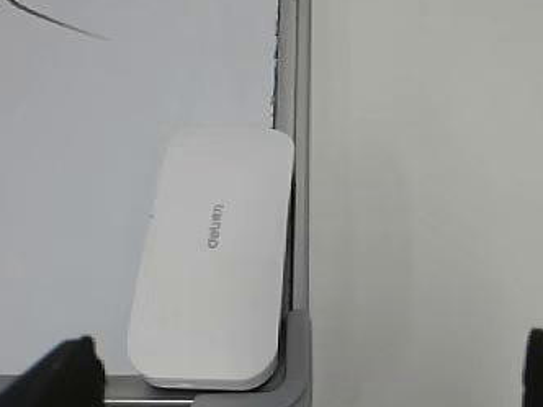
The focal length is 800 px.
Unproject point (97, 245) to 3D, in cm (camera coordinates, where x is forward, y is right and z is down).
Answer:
(37.6, -8.0, 2.0)

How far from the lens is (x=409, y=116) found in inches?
16.59

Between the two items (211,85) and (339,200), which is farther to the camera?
(211,85)

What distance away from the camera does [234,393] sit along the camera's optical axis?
320 millimetres

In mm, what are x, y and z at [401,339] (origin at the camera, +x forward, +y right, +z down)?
(343, 56, 59)

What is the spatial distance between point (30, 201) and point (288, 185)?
0.414 ft

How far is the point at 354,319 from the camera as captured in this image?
35.1 centimetres

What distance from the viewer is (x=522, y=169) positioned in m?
0.40

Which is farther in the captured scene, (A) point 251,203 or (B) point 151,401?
(A) point 251,203

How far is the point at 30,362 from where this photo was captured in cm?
34.2

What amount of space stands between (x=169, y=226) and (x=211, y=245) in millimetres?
21

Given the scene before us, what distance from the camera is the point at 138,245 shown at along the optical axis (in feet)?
1.23

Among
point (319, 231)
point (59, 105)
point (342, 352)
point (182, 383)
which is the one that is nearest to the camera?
point (182, 383)

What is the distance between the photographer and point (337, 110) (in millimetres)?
427

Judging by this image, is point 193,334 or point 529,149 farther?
point 529,149

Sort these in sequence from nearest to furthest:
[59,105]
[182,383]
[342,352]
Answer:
1. [182,383]
2. [342,352]
3. [59,105]

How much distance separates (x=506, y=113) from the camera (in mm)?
420

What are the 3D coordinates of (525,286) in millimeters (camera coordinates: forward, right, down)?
(356, 115, 38)

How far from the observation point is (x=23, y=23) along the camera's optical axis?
0.47 meters

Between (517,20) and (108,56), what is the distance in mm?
234

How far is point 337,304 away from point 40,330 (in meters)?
0.13

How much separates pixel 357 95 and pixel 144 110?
11.3 cm

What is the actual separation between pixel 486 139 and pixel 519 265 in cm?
7.7
